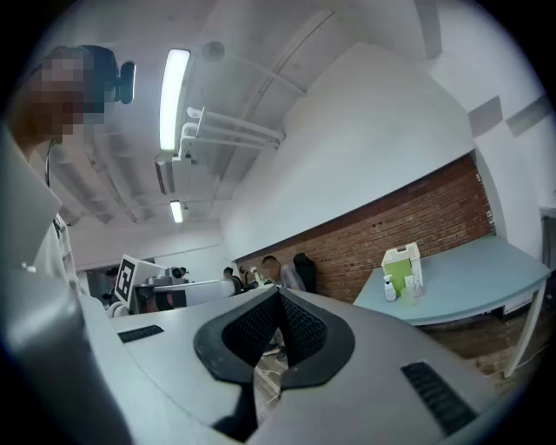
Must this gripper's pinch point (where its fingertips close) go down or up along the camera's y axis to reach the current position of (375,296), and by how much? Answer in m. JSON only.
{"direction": "down", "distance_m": 0.447}

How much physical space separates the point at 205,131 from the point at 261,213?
5.229 feet

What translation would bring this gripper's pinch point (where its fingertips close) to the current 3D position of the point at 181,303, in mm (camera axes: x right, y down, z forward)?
(-102, 37, 8)

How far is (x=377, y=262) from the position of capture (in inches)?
45.17

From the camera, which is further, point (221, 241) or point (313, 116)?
point (221, 241)

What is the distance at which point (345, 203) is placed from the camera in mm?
1239

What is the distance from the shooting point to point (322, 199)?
4.703 feet

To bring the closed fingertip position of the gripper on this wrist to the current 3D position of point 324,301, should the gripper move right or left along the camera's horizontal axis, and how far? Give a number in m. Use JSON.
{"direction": "right", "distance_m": 0.040}

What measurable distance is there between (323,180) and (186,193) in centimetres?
229.9

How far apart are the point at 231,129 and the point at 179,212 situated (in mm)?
2367

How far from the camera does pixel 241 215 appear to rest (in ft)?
10.367

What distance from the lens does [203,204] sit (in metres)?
3.460

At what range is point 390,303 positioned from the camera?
56.4cm

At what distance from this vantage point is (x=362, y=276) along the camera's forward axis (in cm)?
128.2

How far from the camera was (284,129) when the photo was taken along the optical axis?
169.9 cm

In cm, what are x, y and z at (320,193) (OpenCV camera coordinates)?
(48.6, -35.3, 144.9)

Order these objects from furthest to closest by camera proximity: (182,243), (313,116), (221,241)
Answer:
(221,241)
(182,243)
(313,116)

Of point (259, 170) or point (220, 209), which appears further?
point (220, 209)

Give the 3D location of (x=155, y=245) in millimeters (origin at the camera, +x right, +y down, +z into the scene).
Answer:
(-3843, 676, 3234)

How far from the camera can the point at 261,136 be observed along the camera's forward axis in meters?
1.710

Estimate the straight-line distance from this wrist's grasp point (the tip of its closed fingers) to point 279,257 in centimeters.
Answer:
240.9

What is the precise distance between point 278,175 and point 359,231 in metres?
1.366

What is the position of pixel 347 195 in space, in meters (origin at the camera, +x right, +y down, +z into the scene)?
(0.693, -0.282, 1.212)

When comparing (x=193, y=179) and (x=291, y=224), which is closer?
(x=291, y=224)

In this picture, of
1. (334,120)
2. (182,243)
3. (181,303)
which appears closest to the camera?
(181,303)

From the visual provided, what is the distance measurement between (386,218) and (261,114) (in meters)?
2.049

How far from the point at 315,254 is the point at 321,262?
0.426 feet
